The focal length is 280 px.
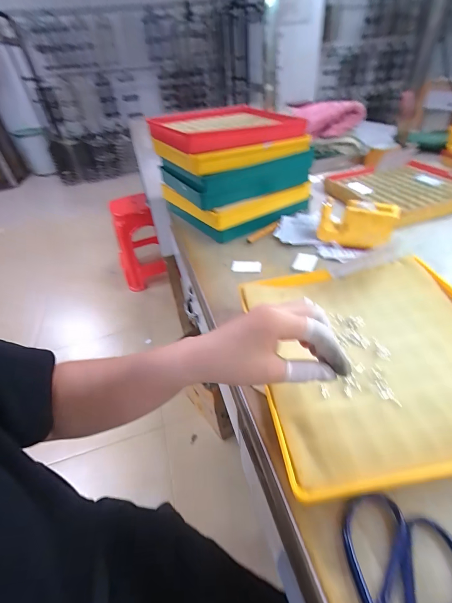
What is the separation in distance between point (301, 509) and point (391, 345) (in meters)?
0.198

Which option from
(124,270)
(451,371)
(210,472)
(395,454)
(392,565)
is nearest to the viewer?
(392,565)

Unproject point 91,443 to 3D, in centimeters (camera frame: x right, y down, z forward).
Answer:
(-49.2, 51.5, 103.3)

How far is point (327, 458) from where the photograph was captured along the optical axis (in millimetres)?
252

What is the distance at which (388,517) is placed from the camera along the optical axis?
0.749 feet

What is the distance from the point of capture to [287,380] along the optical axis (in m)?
0.229

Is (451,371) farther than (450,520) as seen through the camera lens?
Yes

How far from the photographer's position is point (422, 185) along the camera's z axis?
0.715m

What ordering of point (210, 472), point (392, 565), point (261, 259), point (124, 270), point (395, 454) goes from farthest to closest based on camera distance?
point (124, 270), point (210, 472), point (261, 259), point (395, 454), point (392, 565)

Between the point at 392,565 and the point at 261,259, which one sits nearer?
the point at 392,565

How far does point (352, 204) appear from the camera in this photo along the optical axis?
1.711 ft

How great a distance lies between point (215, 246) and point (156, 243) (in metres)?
1.563

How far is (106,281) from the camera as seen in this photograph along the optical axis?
1.835m

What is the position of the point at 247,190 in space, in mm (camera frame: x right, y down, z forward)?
(43, -227, 577)

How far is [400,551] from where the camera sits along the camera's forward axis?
0.699 feet

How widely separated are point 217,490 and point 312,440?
0.822 meters

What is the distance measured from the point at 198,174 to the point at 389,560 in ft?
1.817

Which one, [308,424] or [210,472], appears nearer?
[308,424]

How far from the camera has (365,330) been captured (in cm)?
34.7

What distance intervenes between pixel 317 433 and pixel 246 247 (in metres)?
0.385

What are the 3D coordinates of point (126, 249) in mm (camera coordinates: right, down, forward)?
(-608, -315, 1722)

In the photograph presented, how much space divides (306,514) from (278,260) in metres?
0.387

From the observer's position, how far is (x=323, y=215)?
0.545 meters
